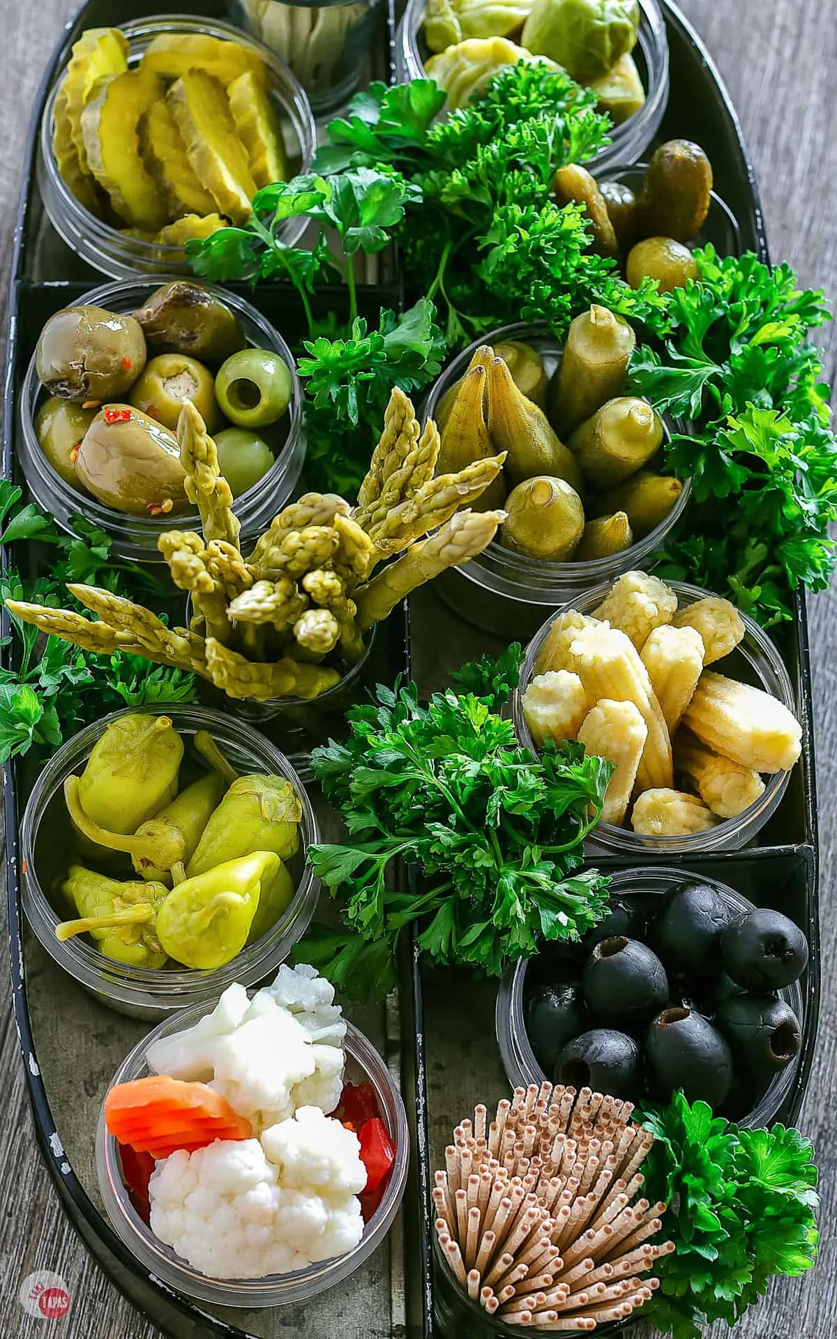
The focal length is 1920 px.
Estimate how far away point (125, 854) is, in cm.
49.3
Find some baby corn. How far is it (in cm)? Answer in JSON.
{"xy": [624, 685], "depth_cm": 48.4}
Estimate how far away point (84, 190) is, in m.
0.554
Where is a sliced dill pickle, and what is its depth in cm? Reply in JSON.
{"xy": [123, 146], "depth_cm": 54.0}
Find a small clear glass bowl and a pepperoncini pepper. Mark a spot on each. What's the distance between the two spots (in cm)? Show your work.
Small clear glass bowl: pixel (635, 887), depth ≈ 49.3 cm
Pepperoncini pepper: pixel (157, 829), depth ≈ 48.4 cm
Gap in the image plane ≈ 12.3 cm
Depth gap = 49.3 − 48.4 = 0.9 cm
Total distance = √(gap in the image plane² + depth gap²) = √(12.3² + 0.9²) = 12.3 cm
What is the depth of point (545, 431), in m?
0.518
